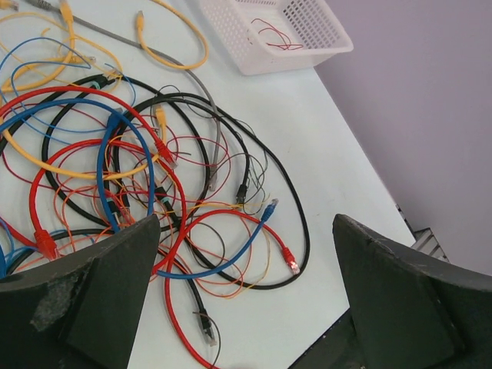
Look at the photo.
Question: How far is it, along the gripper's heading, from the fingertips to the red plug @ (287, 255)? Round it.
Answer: 14 centimetres

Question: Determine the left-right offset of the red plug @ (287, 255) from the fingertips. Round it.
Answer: 6 centimetres right

